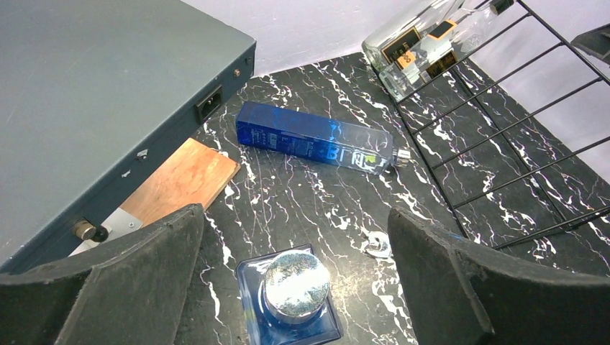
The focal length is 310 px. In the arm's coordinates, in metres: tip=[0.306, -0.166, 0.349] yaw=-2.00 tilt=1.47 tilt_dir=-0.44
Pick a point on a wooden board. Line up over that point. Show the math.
Wooden board: at (189, 180)
Going straight down, the gripper lands at: (275, 324)
Offset right in the picture ≈ -0.153 m
Offset up in the picture ≈ 0.218 m
Picture right, in the arm's axes = (cos(yaw), sin(yaw)) = (cos(-2.00), sin(-2.00)) = (-0.416, -0.909)
Picture up, in the arm's axes = (-sin(yaw), cos(yaw)) = (0.909, -0.416)
Move = offset right × picture right + offset up × picture up = -0.153 × (-0.416, -0.909) + 0.218 × (0.909, -0.416) = (0.262, 0.048) m
New position = tip + move = (0.306, -0.166) + (0.262, 0.048) = (0.568, -0.118) m
Distance to move = √(0.262² + 0.048²) = 0.266 m
Already lined up (within 0.02 m)? 0.266 ≥ 0.02, so no
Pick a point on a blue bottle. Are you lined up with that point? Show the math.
Blue bottle: at (283, 278)
Going straight down, the gripper lands at: (275, 324)
Offset right in the picture ≈ -0.003 m
Offset up in the picture ≈ -0.025 m (measured in the arm's xy plane; from this camera angle, the point appears above the landing spot)
Picture right, in the arm's axes = (cos(yaw), sin(yaw)) = (cos(-2.00), sin(-2.00)) = (-0.416, -0.909)
Picture up, in the arm's axes = (-sin(yaw), cos(yaw)) = (0.909, -0.416)
Move = offset right × picture right + offset up × picture up = -0.003 × (-0.416, -0.909) + (-0.025) × (0.909, -0.416) = (-0.021, 0.013) m
New position = tip + move = (0.306, -0.166) + (-0.021, 0.013) = (0.285, -0.153) m
Distance to move = √((-0.021)² + 0.013²) = 0.025 m
Lined up (within 0.02 m)? 0.025 ≥ 0.02, so no
